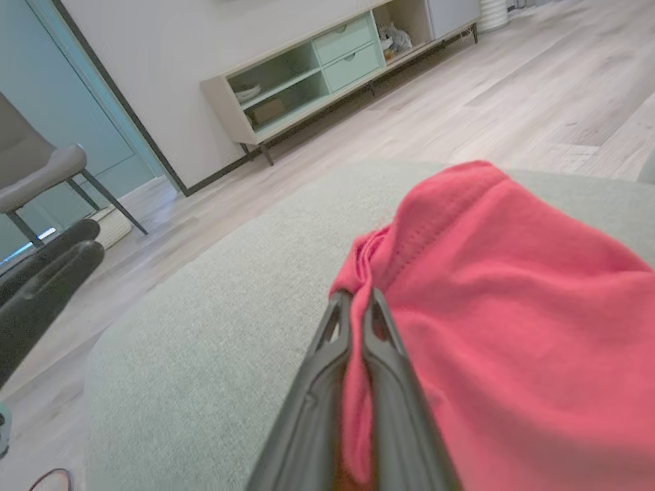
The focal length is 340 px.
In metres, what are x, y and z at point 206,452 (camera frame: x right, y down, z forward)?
(-0.076, 0.130, 0.206)

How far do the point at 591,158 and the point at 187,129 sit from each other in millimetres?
2012

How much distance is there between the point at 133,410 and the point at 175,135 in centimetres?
209.0

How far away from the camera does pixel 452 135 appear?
4.528ft

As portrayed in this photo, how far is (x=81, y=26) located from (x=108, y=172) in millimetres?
1360

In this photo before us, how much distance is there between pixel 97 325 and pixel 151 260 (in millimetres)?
382

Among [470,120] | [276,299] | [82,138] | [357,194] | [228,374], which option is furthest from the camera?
[82,138]

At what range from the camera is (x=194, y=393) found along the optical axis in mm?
253

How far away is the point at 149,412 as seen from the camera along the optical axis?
26.1 centimetres

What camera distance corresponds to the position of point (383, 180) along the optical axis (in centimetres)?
42.8

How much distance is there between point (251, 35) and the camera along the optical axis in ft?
6.808

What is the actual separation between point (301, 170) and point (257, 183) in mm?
277

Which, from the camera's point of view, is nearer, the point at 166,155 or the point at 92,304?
the point at 92,304

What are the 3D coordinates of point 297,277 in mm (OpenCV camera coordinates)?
(-28, 30, 313)

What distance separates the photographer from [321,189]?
48.2 cm

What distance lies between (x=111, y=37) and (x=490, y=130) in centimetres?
187.1

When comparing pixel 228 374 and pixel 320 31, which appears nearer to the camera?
pixel 228 374

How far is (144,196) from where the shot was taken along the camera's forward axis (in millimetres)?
2698

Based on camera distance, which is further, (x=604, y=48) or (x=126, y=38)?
(x=126, y=38)

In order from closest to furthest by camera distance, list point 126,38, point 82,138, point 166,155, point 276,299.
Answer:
point 276,299 < point 126,38 < point 166,155 < point 82,138

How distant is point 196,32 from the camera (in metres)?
1.949

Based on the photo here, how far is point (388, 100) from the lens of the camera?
2145 mm

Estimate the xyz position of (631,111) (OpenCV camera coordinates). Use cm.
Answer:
(97.0, -43.3, 100.9)
